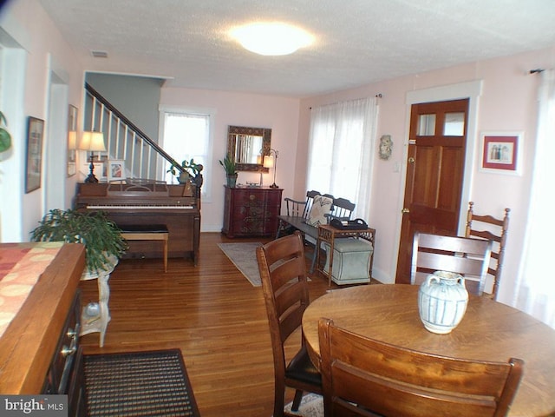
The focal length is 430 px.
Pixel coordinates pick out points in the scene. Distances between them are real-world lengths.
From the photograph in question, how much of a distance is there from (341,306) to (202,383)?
1.20m

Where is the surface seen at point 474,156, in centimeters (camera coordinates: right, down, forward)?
(172, -45, 379)

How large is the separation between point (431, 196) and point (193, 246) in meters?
2.65

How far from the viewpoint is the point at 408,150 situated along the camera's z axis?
4551 millimetres

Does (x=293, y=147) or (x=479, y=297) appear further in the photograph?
(x=293, y=147)

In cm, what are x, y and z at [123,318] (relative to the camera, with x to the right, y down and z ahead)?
(-122, 87, 345)

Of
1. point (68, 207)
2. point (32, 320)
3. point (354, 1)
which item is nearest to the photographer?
point (32, 320)

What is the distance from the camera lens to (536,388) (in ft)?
4.21

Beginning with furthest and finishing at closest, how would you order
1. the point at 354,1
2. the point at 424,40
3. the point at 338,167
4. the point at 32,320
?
the point at 338,167 > the point at 424,40 > the point at 354,1 > the point at 32,320

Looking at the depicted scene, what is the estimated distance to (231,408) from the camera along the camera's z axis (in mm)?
2359

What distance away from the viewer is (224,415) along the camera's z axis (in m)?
2.29

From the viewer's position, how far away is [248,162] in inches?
277

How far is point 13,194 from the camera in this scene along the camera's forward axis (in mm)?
2508

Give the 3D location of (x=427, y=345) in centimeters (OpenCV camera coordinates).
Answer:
(53, 48, 152)

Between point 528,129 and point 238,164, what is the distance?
4.46m

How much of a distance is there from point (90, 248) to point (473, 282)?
7.54 feet

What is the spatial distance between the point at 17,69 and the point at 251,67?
8.42 ft

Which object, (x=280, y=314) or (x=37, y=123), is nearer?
(x=280, y=314)

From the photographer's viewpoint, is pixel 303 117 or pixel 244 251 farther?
pixel 303 117

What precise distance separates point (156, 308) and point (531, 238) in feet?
9.84

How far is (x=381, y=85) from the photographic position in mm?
5000

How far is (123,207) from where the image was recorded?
470 centimetres

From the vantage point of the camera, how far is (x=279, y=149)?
7266mm
